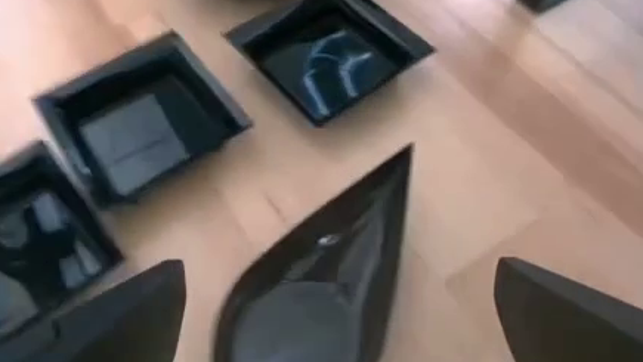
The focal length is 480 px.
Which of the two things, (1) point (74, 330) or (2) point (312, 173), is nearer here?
(1) point (74, 330)

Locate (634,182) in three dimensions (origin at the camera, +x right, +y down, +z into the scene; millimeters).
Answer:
(117, 1, 183)

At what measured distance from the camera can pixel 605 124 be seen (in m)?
0.20

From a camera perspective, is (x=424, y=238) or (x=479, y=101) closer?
(x=424, y=238)

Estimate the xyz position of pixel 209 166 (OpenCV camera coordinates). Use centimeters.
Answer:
(-4.3, -0.6, 18.1)

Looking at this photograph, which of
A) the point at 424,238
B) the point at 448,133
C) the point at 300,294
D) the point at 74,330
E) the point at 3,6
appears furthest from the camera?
the point at 3,6

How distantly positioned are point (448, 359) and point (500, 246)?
4.5cm

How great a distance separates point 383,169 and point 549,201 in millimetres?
68

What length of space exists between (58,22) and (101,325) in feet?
0.66

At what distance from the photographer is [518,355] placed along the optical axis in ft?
0.32

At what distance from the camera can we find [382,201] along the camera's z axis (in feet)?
0.50

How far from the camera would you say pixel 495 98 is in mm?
202

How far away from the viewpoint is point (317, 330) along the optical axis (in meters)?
0.14

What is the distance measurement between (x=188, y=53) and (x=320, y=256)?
10.2 centimetres

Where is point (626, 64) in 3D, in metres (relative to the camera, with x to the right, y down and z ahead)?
(0.132, -0.050, 0.214)

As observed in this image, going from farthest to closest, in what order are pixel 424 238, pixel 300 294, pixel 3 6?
pixel 3 6 → pixel 424 238 → pixel 300 294

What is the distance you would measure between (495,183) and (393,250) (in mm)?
56

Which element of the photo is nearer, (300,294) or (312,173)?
(300,294)

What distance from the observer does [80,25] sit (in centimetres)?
21.9

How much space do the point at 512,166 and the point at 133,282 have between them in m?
0.15

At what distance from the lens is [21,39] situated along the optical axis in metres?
0.21

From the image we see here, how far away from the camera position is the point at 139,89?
0.19 metres

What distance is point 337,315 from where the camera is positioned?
0.14 m
